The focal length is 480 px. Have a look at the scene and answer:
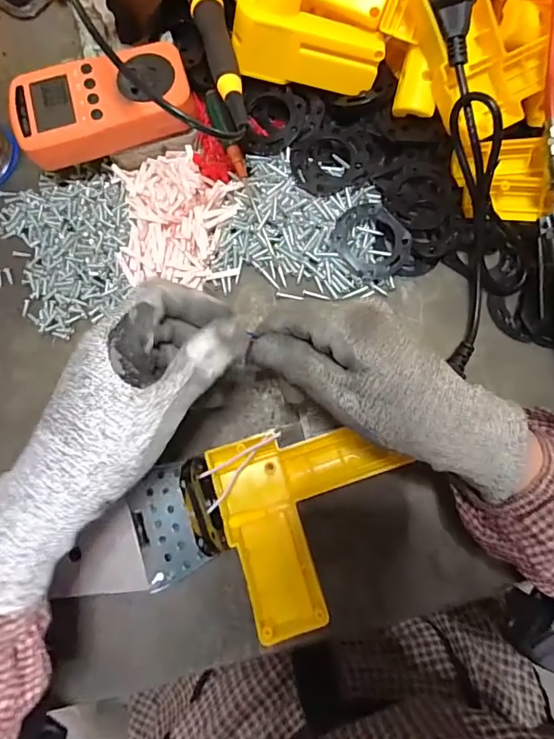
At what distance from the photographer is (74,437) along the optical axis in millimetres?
228

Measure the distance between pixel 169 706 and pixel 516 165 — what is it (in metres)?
0.591

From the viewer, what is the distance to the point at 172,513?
12.77 inches

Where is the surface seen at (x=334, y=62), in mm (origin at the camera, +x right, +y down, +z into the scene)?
(43, -234, 332)

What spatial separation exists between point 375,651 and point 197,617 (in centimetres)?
20.0

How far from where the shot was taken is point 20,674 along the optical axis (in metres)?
0.250

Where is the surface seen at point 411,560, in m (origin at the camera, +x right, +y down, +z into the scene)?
(0.088, 0.119, 0.343)

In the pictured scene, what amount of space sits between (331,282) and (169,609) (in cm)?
25.0

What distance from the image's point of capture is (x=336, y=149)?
14.85 inches

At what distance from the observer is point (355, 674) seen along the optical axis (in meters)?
0.439

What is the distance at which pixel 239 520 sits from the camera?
0.343 metres

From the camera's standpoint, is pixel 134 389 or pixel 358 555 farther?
pixel 358 555

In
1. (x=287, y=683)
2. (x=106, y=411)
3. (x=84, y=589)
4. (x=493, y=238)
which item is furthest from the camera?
(x=287, y=683)

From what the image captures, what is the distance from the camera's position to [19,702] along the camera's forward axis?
0.821 feet

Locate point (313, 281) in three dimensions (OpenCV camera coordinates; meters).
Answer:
(0.028, -0.073, 0.367)

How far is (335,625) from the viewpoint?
33.8 cm

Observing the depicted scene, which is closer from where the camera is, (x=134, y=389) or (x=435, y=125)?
(x=134, y=389)

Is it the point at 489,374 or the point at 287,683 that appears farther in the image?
the point at 287,683

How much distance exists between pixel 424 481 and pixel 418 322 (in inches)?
4.45

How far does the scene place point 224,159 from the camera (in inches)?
14.29

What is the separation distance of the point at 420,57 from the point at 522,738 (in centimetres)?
43.2

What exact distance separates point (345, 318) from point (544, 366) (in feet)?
0.631

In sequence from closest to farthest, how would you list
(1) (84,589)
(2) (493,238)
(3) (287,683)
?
1. (1) (84,589)
2. (2) (493,238)
3. (3) (287,683)
